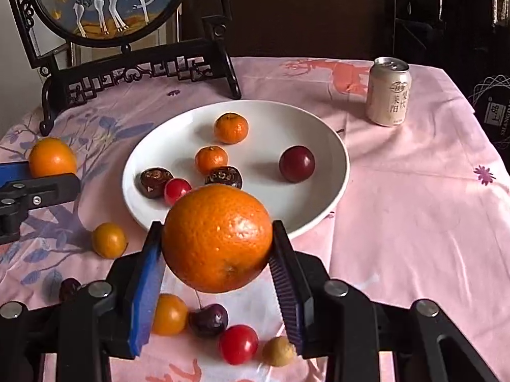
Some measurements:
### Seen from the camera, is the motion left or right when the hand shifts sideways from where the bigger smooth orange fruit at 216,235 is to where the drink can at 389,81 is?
right

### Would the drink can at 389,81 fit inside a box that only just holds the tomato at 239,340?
no

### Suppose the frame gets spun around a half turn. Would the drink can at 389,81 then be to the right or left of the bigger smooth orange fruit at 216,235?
left

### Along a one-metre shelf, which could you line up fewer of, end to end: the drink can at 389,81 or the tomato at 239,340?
the drink can

